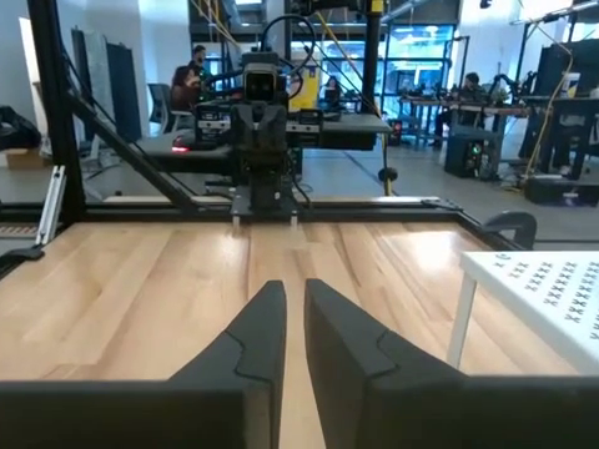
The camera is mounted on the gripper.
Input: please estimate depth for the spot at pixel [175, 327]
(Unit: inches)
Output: 16.7 inches
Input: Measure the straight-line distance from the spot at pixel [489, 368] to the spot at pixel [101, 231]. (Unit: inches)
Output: 24.2 inches
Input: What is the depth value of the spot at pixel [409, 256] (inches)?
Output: 25.1 inches
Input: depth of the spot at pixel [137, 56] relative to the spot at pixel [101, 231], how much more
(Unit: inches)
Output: 171.8 inches
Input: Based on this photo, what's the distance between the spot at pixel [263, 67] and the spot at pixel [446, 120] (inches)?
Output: 210.8 inches
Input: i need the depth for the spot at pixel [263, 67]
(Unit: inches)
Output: 23.0 inches
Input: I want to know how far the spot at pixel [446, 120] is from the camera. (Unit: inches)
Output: 214.6 inches
